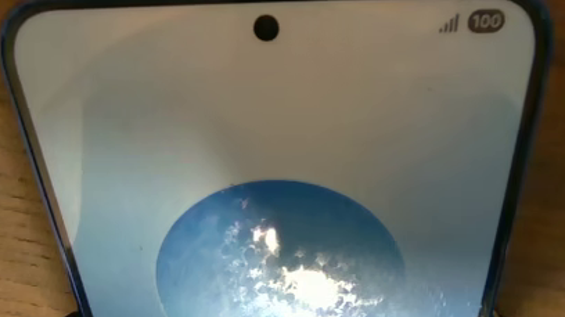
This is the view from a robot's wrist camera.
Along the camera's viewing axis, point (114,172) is 7 centimeters out.
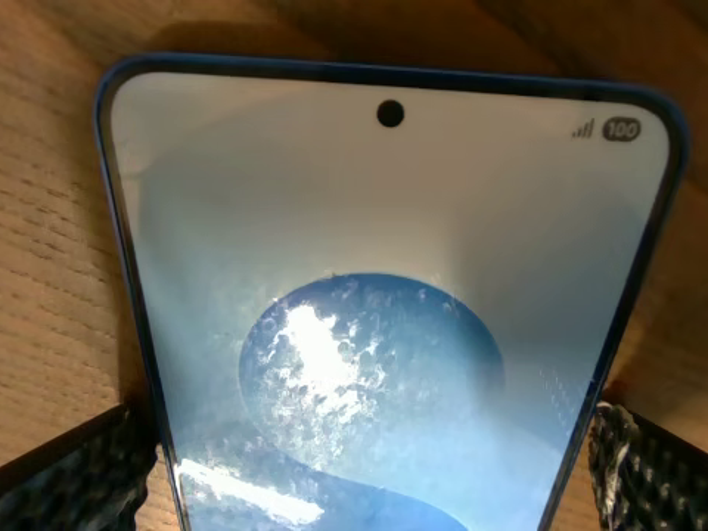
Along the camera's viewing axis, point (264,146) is 7 centimeters out.
